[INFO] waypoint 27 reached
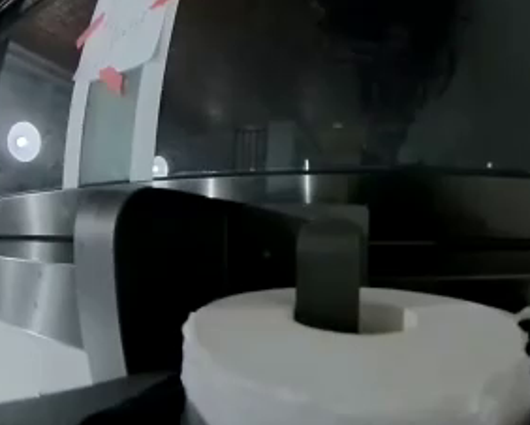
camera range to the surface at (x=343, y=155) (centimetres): 37.2
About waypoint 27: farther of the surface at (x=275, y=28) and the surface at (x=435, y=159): surface at (x=275, y=28)
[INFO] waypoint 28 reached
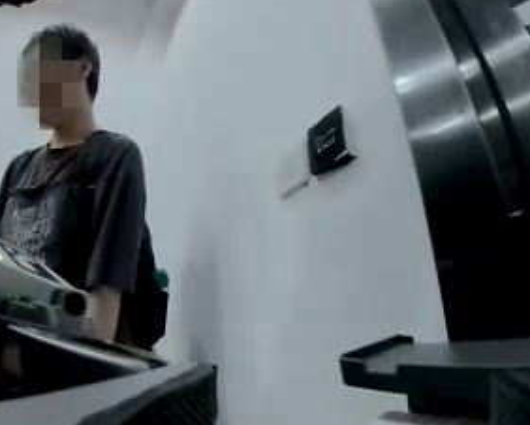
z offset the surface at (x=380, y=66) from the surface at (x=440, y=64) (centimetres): 12.8
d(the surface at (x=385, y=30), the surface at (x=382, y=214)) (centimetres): 23.7
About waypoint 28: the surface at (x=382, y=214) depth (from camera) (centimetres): 33.1
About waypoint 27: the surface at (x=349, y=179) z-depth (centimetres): 36.1
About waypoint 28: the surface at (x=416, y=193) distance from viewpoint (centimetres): 28.8
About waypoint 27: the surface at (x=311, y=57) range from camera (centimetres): 39.7
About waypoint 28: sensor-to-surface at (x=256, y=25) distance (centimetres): 83.5
